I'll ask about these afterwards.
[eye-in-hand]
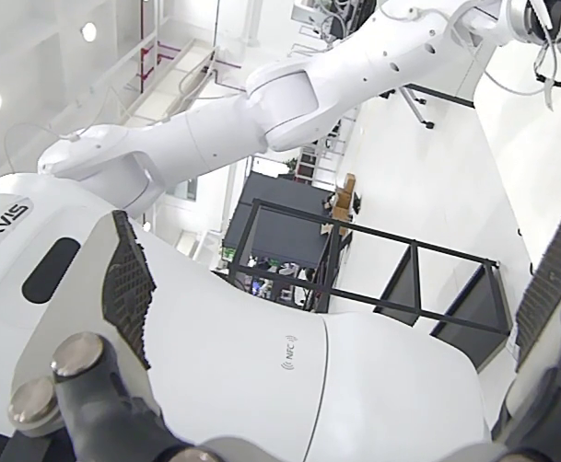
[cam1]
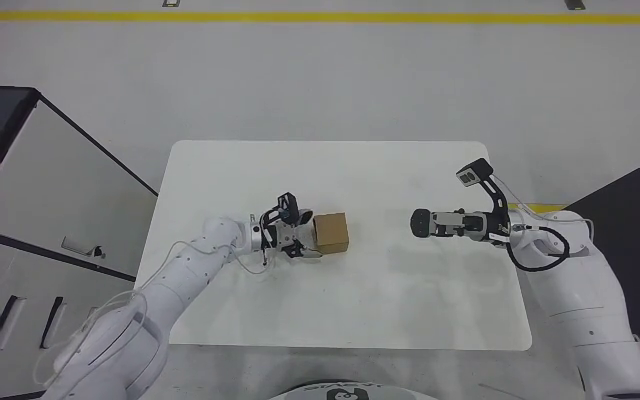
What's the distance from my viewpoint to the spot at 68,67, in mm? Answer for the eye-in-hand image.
6020
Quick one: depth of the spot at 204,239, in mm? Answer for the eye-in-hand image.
5805
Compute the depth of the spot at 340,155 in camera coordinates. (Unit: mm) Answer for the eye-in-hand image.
5736
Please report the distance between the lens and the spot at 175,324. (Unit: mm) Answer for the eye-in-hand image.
452
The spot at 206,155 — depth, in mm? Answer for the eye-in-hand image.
603
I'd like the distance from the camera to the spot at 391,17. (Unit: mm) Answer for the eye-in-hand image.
452
